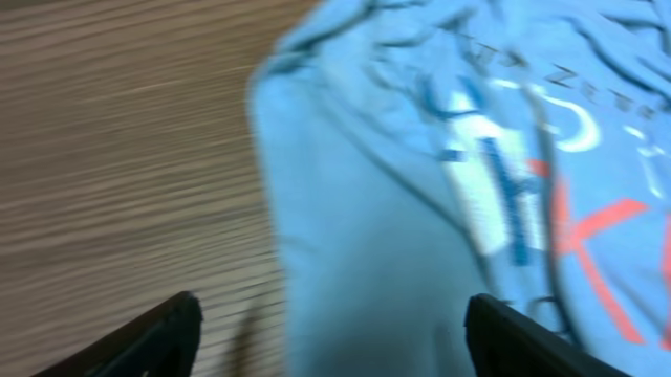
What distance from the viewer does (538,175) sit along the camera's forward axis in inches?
5.24

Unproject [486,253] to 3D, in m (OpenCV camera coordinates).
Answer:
(0.062, 0.027, 0.136)

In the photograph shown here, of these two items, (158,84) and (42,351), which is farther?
(158,84)

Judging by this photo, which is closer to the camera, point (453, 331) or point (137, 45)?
point (453, 331)

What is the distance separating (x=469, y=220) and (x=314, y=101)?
9.6 cm

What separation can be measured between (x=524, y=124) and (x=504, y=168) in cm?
2.3

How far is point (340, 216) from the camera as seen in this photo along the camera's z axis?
0.158 metres

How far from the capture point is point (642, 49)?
0.195 m

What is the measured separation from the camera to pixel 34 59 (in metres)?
0.200

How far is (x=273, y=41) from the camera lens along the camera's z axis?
20.8 centimetres

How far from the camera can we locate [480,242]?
139mm

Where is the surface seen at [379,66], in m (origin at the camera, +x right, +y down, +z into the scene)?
(0.024, -0.063, 0.178)

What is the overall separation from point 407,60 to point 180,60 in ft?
0.433

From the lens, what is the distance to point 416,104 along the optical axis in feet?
0.559

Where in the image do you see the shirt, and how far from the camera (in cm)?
[420, 209], 15.6 cm

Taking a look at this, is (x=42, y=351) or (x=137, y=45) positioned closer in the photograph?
(x=42, y=351)

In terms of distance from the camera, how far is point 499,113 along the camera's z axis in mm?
151

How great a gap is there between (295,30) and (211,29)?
59mm
